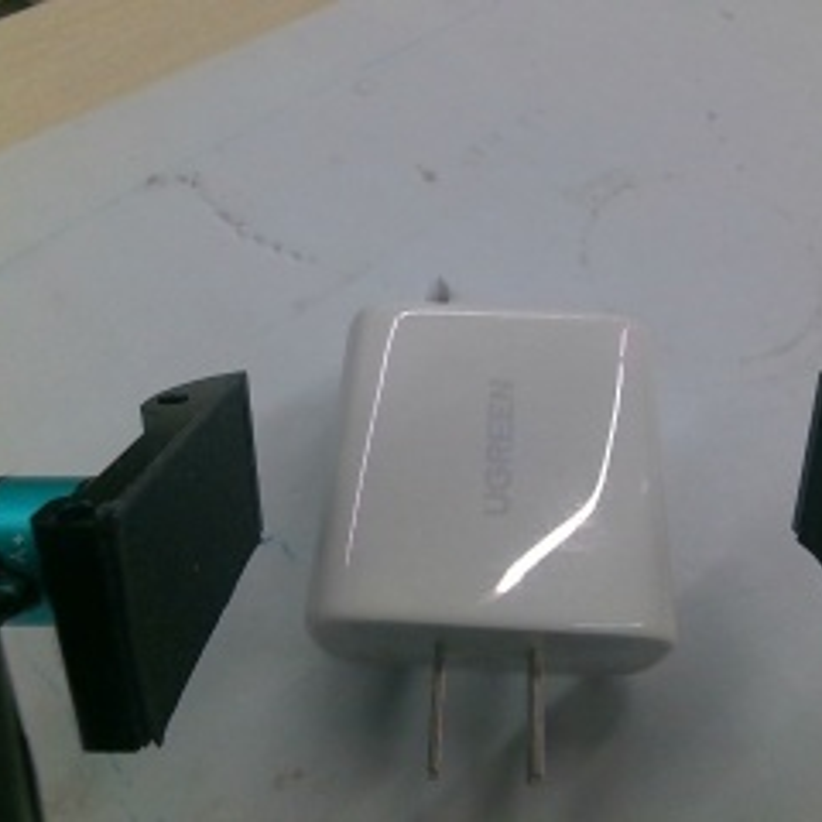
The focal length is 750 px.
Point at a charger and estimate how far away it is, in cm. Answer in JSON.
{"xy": [494, 556], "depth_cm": 9.5}
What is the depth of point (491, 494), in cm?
9.9
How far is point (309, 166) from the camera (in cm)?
16.6
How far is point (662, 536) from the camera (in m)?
0.100
